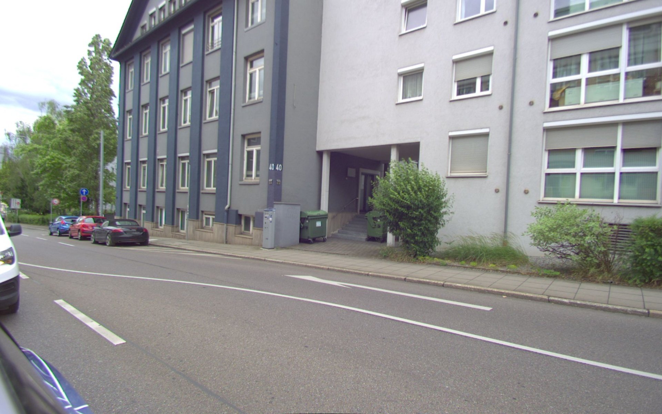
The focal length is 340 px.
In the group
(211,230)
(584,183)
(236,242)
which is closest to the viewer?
(584,183)

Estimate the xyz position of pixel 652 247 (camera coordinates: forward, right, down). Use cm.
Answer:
(710, 673, 84)

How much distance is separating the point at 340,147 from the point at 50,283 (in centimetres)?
1168

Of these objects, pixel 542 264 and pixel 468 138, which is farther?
pixel 468 138

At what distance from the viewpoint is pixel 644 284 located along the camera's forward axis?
7.15 metres

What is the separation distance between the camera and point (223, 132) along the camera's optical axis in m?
17.6

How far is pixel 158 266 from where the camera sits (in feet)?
33.5

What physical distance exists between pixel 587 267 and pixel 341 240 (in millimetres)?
10060

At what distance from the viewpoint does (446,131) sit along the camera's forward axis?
1268cm

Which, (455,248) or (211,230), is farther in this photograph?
(211,230)

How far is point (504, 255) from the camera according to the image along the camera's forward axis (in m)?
9.77

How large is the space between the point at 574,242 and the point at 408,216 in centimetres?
421

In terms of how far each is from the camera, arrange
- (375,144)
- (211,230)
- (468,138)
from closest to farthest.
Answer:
(468,138), (375,144), (211,230)

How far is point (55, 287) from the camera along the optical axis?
687cm

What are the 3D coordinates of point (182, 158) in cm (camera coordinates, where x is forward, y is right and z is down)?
(2147, -896, -285)

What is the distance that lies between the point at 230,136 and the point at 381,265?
10789 millimetres

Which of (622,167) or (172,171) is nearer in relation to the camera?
(622,167)

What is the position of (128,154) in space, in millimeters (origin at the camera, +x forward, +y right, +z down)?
(26676, -15349, -3840)

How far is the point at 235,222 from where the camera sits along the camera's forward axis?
55.6 feet

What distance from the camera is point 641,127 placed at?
9.30 metres

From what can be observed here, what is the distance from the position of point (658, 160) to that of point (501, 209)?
3.99m

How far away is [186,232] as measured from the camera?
1950 centimetres

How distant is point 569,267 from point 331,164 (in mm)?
11521
